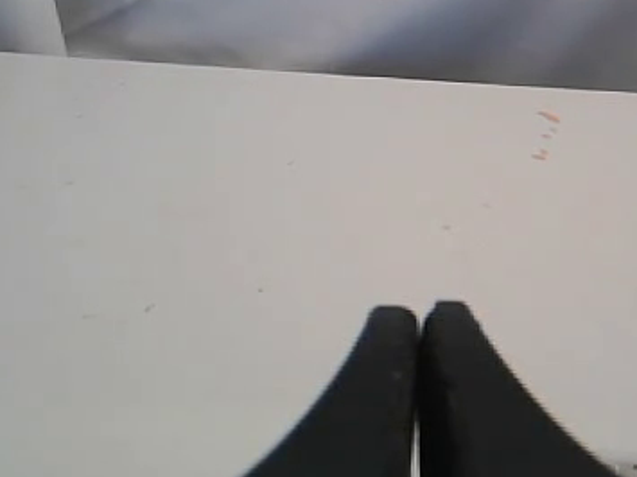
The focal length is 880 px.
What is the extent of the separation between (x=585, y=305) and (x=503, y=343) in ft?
0.18

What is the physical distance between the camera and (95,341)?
43.7 cm

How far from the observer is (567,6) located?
78.2cm

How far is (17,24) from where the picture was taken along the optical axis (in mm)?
814

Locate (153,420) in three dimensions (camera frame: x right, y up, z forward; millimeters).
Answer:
(-69, -76, 394)

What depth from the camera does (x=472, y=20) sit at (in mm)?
805

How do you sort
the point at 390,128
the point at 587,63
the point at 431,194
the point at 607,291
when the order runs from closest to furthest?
1. the point at 607,291
2. the point at 431,194
3. the point at 390,128
4. the point at 587,63

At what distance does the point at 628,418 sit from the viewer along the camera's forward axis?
0.38 m

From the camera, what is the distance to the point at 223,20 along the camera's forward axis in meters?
0.86

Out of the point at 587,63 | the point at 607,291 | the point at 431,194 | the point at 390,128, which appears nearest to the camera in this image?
the point at 607,291

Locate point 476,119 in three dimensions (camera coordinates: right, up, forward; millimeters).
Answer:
(115, 87, 634)

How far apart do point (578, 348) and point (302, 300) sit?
5.51 inches

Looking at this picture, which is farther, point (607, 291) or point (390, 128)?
point (390, 128)

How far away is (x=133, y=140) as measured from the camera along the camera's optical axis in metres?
0.61

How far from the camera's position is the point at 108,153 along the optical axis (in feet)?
1.95

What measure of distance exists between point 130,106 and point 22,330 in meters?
0.25

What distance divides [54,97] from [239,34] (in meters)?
0.25

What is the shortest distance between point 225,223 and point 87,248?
7.5 cm

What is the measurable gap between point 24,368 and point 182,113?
268mm

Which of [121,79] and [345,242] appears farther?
[121,79]

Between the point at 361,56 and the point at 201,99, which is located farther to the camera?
the point at 361,56

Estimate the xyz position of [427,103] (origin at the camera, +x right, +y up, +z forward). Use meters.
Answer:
(0.082, 0.102, 0.659)

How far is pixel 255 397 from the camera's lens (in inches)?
15.85
